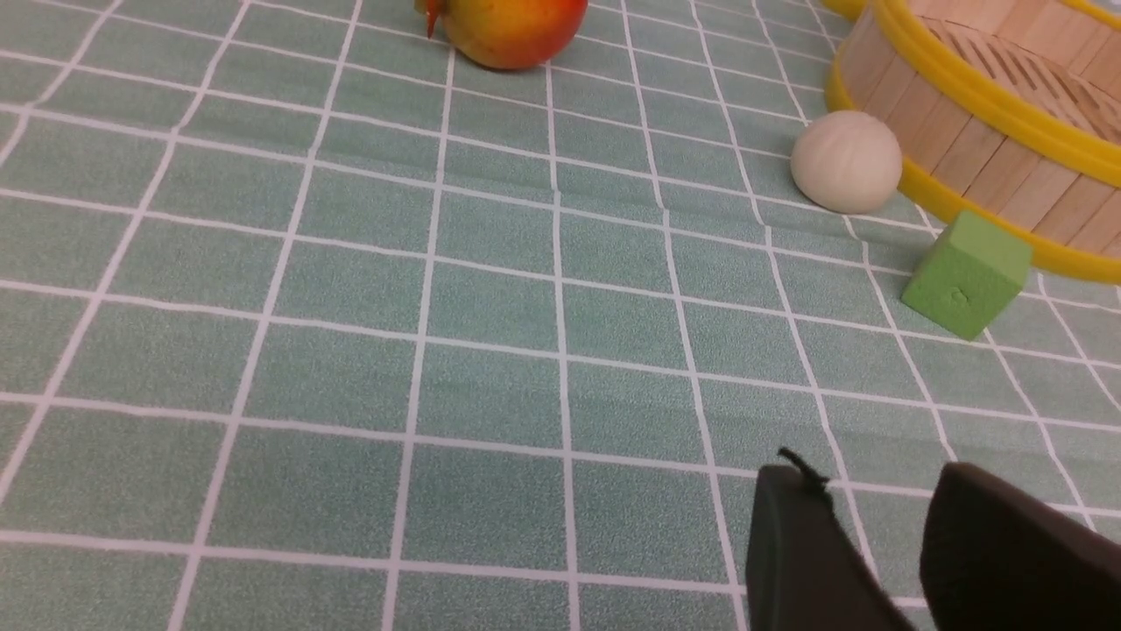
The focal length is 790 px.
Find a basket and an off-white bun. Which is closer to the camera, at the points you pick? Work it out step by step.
Basket: pixel (1037, 88), depth ≈ 48.6 cm
Off-white bun: pixel (846, 159), depth ≈ 36.1 cm
Compare the depths: 36.1 < 48.6
Closer: off-white bun
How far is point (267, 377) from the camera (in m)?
0.231
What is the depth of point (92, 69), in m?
0.303
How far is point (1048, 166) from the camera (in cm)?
36.0
